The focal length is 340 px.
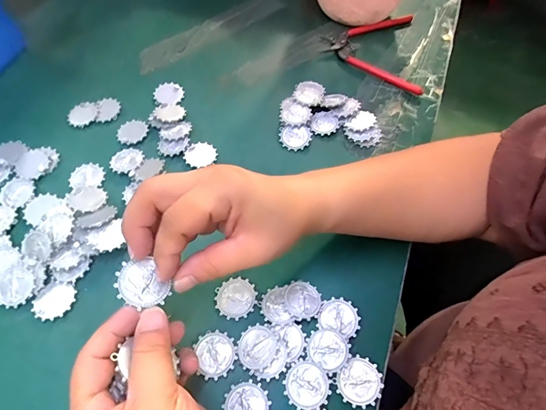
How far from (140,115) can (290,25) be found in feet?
0.772

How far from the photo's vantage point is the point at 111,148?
362mm

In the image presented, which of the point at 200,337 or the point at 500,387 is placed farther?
the point at 200,337

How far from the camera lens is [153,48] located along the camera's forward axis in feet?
1.451

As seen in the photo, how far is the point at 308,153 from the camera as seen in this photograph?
36.5cm

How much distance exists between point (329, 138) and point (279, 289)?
0.174 metres

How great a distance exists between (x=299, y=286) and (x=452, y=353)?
0.387 feet

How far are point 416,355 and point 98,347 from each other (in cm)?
30.2

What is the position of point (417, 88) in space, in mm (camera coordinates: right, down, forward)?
(169, -136, 404)

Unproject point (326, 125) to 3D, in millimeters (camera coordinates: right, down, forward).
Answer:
(59, -88, 380)

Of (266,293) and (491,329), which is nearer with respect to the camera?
(491,329)

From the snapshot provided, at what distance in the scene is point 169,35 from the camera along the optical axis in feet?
1.493

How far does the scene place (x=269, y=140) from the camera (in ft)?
1.234

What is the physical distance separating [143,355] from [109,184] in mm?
201

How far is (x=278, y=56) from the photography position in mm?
439

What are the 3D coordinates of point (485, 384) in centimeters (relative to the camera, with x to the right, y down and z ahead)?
(12.1, 10.2, 19.6)

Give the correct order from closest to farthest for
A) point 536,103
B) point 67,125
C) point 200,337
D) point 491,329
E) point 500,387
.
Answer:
point 500,387 < point 491,329 < point 200,337 < point 67,125 < point 536,103

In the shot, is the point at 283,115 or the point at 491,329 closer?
the point at 491,329

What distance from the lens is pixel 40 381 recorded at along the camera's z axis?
0.257 metres

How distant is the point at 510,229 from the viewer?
0.860ft

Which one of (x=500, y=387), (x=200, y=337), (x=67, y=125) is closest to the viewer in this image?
(x=500, y=387)

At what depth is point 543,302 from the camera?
0.628 feet

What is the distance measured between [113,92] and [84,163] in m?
0.100
